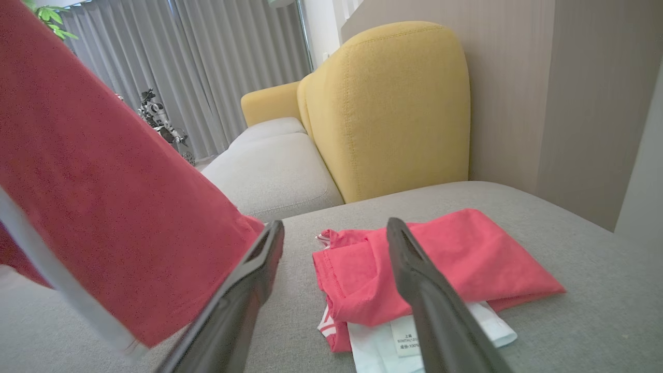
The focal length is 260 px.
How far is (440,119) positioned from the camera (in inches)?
21.59

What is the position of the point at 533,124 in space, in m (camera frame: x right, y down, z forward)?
(0.361, -0.149, 0.446)

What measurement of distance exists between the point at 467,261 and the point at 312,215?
0.29m

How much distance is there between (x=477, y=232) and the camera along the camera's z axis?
277 millimetres

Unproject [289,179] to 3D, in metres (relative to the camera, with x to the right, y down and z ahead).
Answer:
(-0.121, -0.081, 0.741)

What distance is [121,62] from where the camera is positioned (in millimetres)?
3048

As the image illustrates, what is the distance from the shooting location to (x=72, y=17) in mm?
2782

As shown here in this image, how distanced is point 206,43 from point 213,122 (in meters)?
0.95

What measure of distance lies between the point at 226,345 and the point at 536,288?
10.23 inches

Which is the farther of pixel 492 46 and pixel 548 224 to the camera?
pixel 492 46

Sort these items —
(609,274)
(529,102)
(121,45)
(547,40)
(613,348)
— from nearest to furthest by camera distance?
1. (613,348)
2. (609,274)
3. (547,40)
4. (529,102)
5. (121,45)

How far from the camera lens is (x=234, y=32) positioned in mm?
3134

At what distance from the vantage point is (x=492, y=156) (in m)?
0.56

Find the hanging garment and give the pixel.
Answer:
[103,182]

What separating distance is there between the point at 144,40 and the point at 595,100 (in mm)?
4190

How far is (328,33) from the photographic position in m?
1.91

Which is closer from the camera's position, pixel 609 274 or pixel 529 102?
pixel 609 274

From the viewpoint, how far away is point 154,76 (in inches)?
124.90
